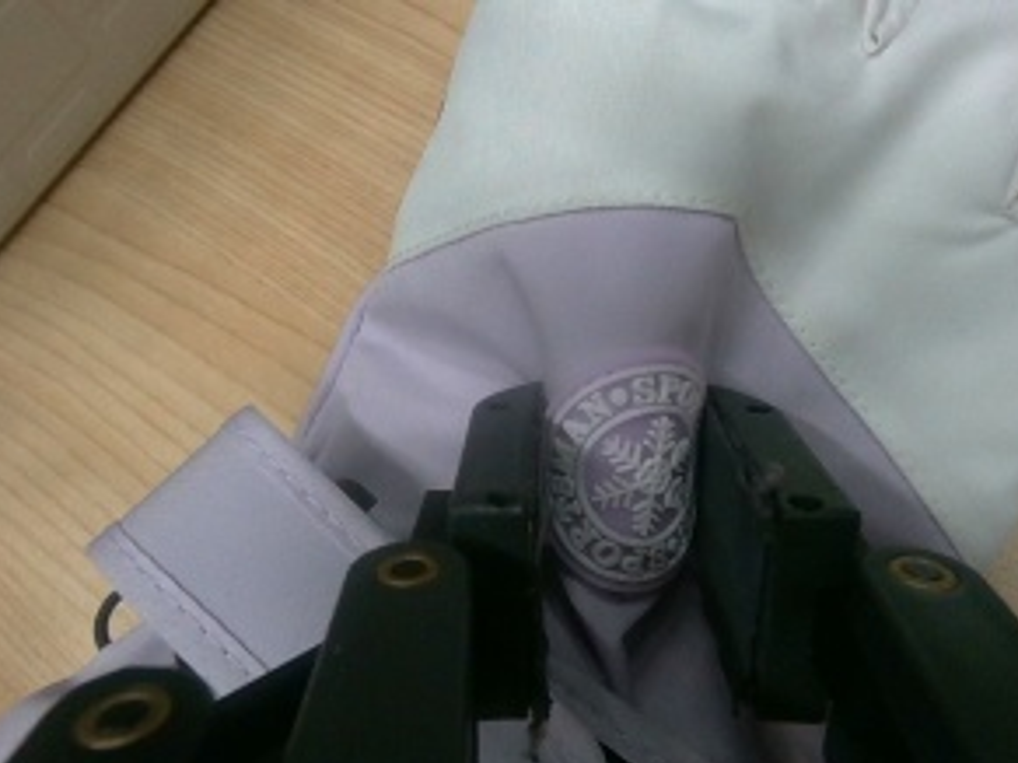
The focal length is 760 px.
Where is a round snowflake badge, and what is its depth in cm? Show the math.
Pixel: (627, 481)
Opposite edges: (611, 593), (629, 370)
Apparent size = sqrt((629 - 611)^2 + (593 - 370)^2) = 224 px
True size ≈ 2.8 cm
Depth = focal length * true size / apparent size = 760 * 2.8 / 224 = 9.5 cm
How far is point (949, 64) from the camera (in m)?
0.10
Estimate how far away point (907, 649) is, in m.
0.06
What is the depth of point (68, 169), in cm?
20.9
